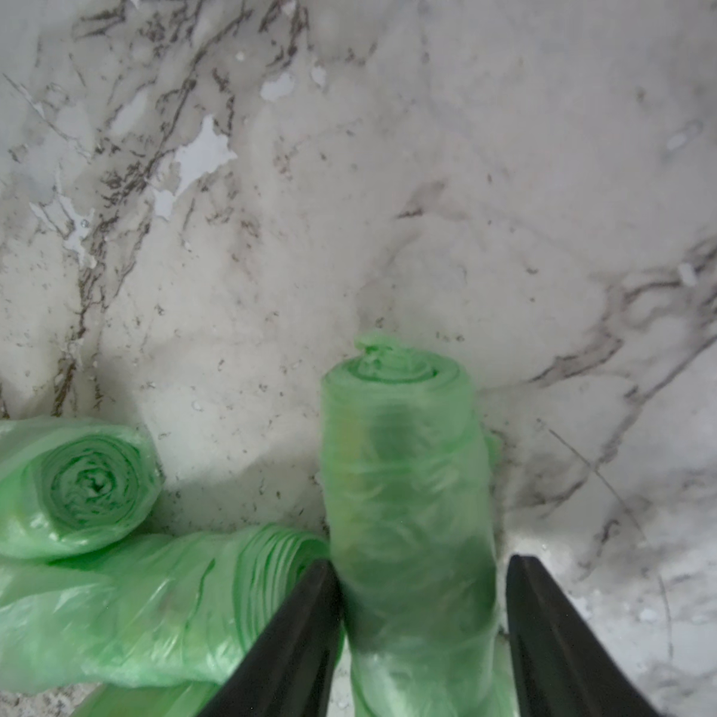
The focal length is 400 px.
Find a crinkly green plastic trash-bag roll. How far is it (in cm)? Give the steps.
Pixel: (405, 606)
Edges: (330, 535), (491, 519)
Span in the image = sqrt((491 - 330)^2 + (535 - 519)^2) = 162 px
Physical span: about 3.5 cm
Depth = focal length * physical span / span in the image = 400 * 3.5 / 162 = 8.6 cm
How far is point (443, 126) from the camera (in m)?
0.093
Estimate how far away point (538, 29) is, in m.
0.084
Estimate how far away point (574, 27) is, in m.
0.082
